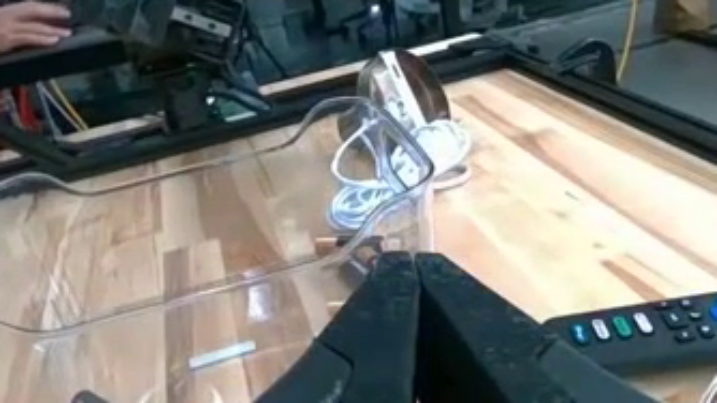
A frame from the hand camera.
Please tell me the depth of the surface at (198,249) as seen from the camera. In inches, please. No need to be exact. Seen from the camera, the surface at (198,249) lies at a depth of 21 inches.
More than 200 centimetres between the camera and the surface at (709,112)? yep
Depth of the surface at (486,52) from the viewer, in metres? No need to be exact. The estimated depth of the surface at (486,52) from the camera is 0.82 metres.
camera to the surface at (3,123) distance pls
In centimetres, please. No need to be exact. The estimated depth of the surface at (3,123) from the camera is 68 centimetres.
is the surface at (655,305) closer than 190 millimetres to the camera nope
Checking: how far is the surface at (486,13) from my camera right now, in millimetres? The z-distance from the camera to the surface at (486,13) is 2902 millimetres.
